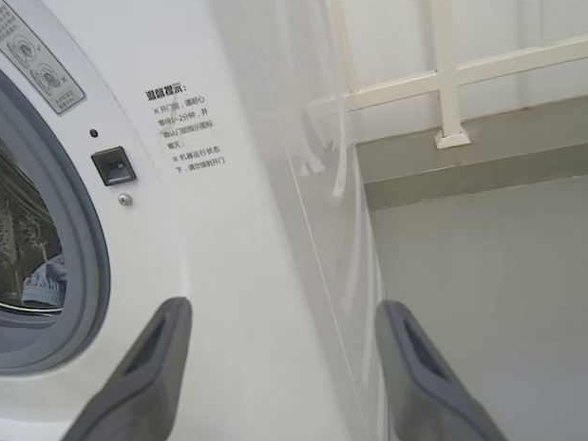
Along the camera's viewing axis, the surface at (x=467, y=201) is 823 millimeters out.
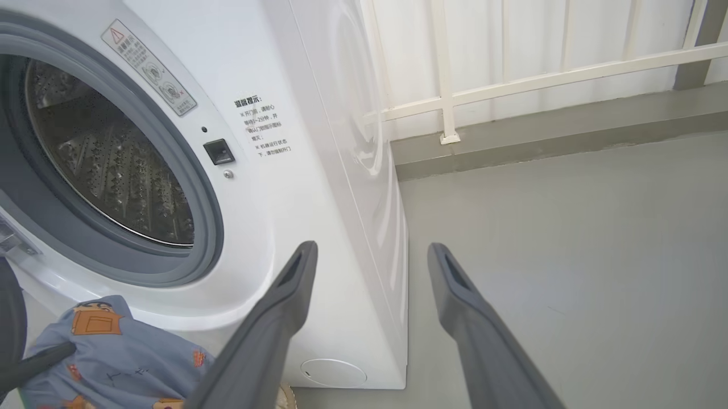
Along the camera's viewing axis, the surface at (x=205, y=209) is 257 millimeters out.
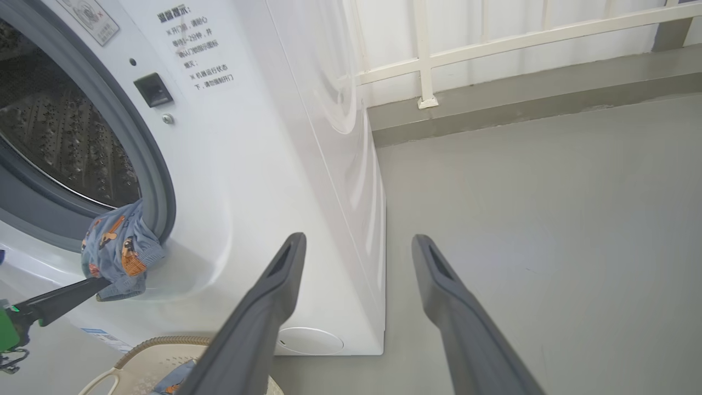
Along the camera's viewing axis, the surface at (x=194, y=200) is 233 millimeters out.
